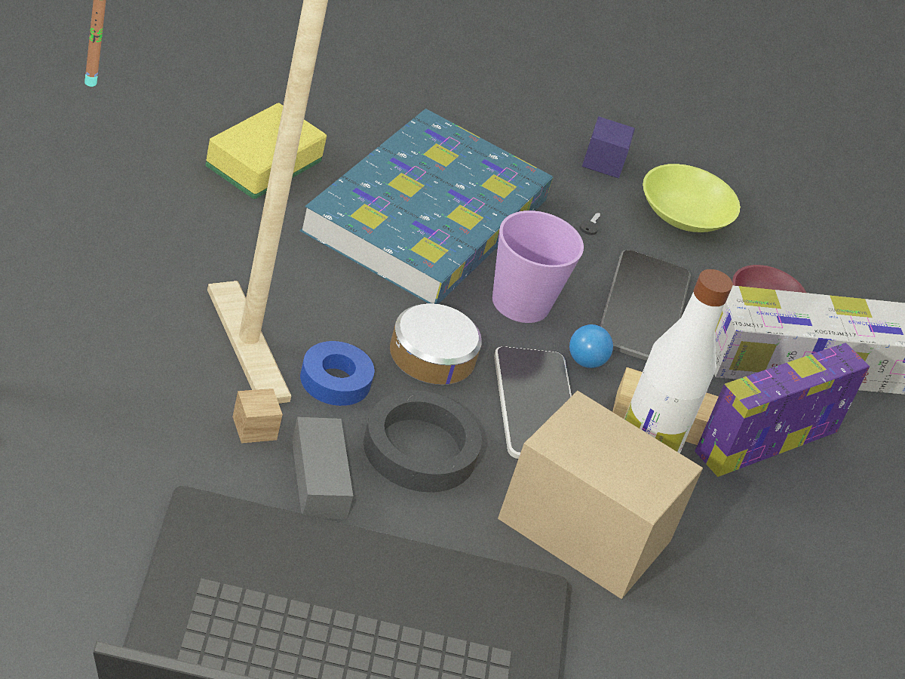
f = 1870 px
How far does the phone at 643,302 lie from the point of view of this shot? Measure in metres. A rough figure will do. Just the number.
Answer: 1.9
How far does the can at 435,344 lie from the point of view of this shot? Measure in metres. A rough figure will do. Just the number.
Answer: 1.8
How far does the ball at 591,346 lie from the point of view of this shot? Measure in metres. A rough figure will do. Just the number.
Answer: 1.8
How far does the spot at 584,406 lie from the point of view of this shot? Measure in metres. A rough figure will do. Just the number.
Answer: 1.7
How far does the spot at 614,471 lie from the point of view of this shot? Measure in metres. A rough figure will do. Just the number.
Answer: 1.6
How far does the spot at 584,312 lie from the point of view of this shot? Measure in metres. A rough figure will do. Just the number.
Answer: 1.9
